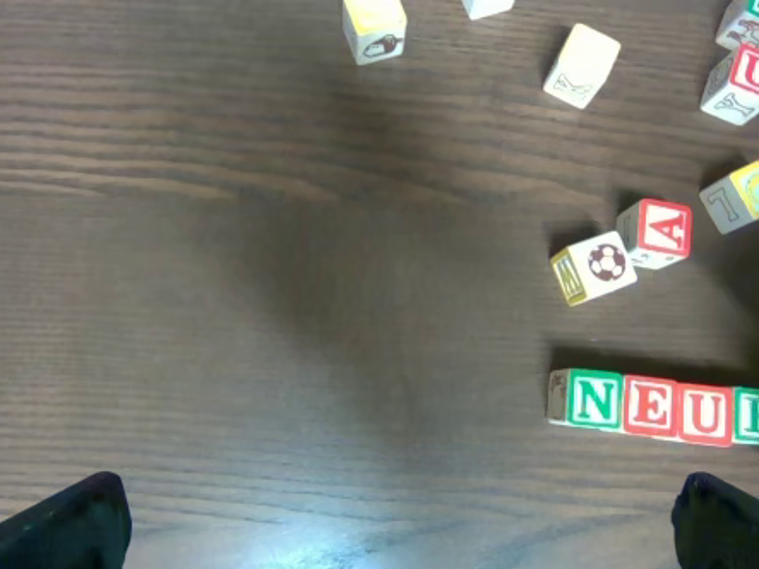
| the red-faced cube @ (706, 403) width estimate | 2.9 centimeters |
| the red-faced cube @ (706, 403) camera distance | 29.1 centimeters |
